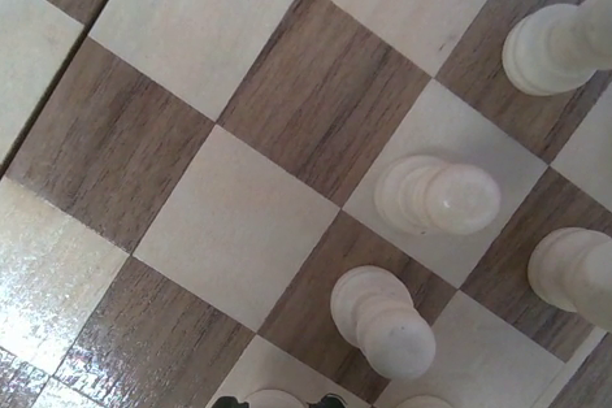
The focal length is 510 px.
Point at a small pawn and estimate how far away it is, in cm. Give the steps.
Location: (559, 44)
Opposite edges: (576, 6), (605, 69)
Span in pixels = sqrt((605 - 576)^2 + (69 - 6)^2) = 69 px
Actual span ≈ 1.1 cm
Depth = focal length * actual span / span in pixels = 510 * 1.1 / 69 = 8.1 cm
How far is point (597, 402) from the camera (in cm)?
11.1
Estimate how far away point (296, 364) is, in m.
0.106
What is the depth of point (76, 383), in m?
0.104
